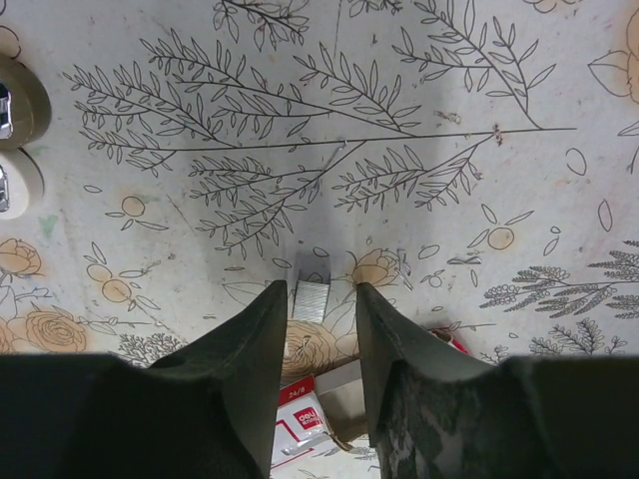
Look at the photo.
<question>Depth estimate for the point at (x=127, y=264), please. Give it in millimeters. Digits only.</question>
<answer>153</answer>
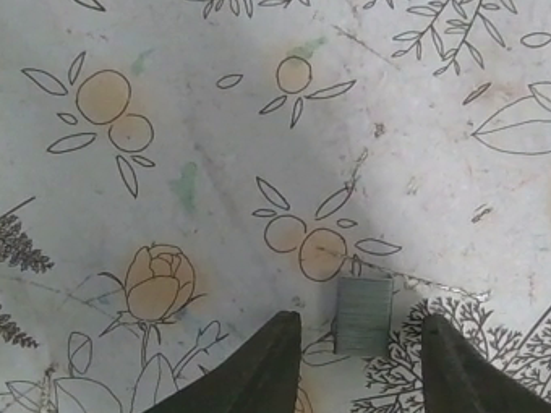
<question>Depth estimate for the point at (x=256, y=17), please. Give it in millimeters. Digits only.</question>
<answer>147</answer>
